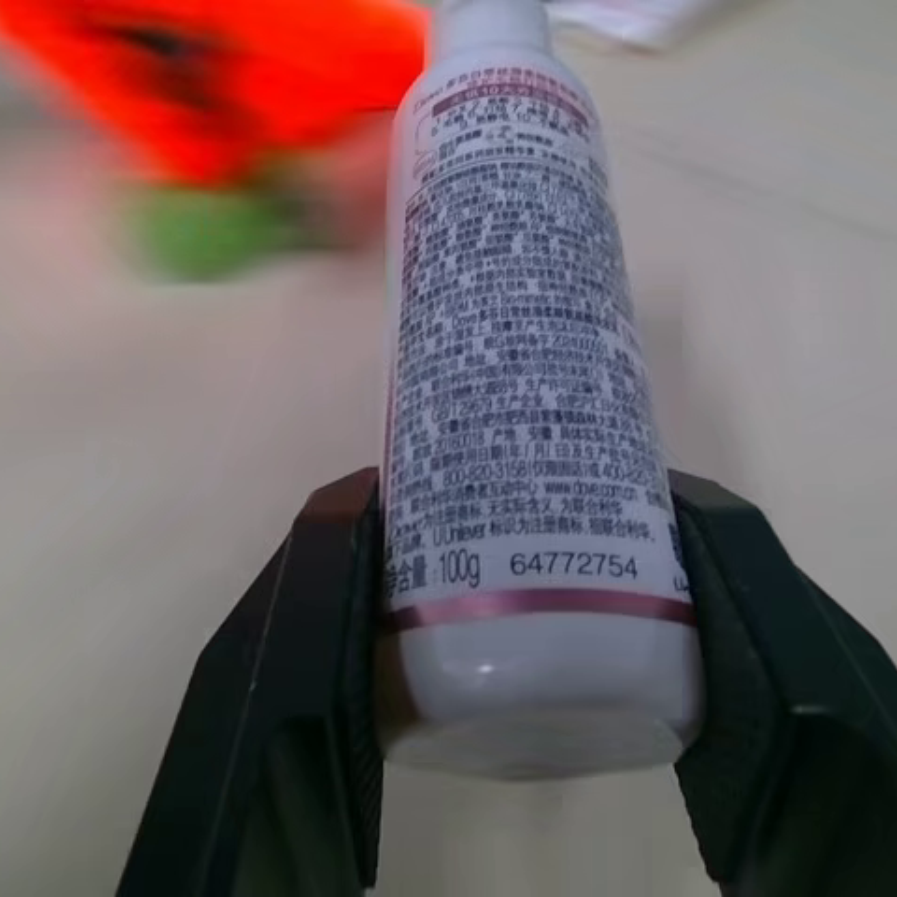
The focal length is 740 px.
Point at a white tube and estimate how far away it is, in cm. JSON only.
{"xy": [541, 649], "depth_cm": 6.1}
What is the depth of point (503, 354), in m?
0.07
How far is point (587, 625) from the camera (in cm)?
6.2
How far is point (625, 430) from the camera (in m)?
0.07
